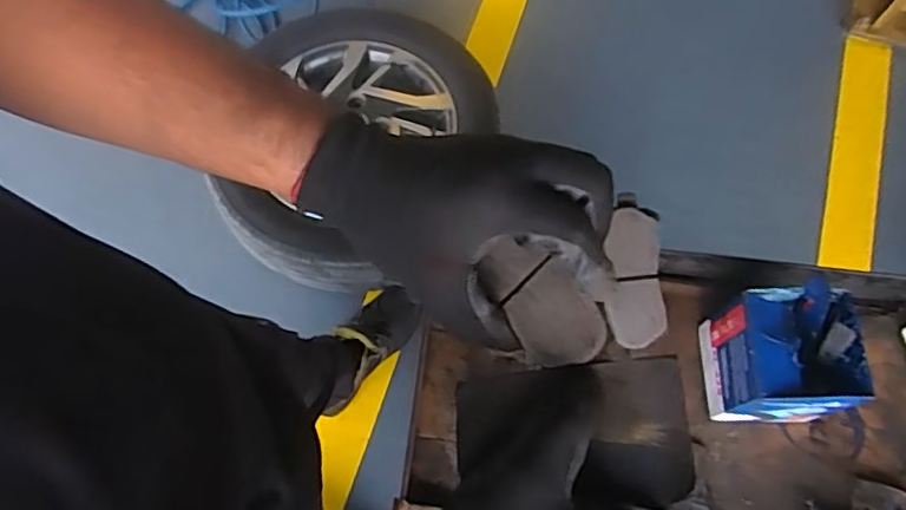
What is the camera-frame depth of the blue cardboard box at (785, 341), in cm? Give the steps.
Opposite edges: (700, 349), (865, 349)
True span across the view ≈ 11.8 cm
Apparent span = 865 - 700 = 165 px
Focal length ≈ 690 px
Distance from the camera = focal length · true span / apparent span = 690 · 11.8 / 165 = 49.3 cm
